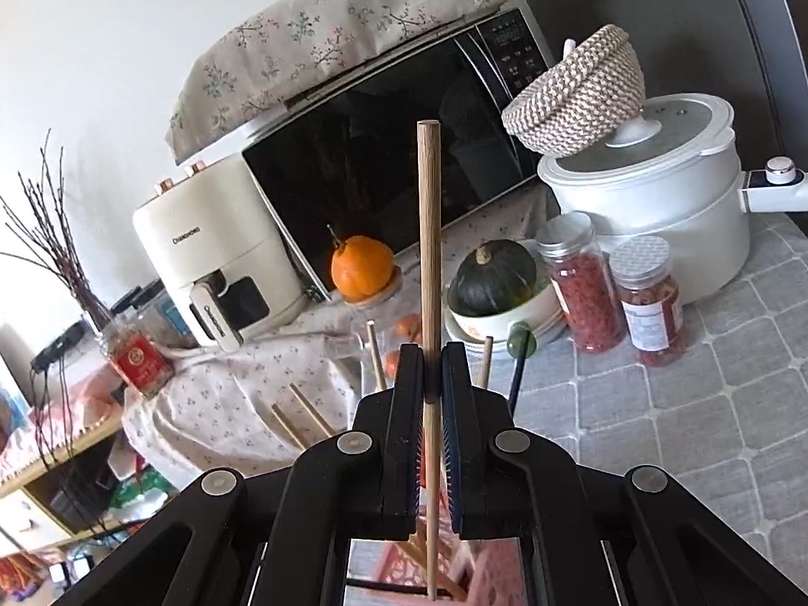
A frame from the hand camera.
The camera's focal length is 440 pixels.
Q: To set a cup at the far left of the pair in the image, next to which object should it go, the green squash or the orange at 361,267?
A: the orange
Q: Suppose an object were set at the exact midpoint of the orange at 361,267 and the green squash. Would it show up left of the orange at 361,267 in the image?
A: no
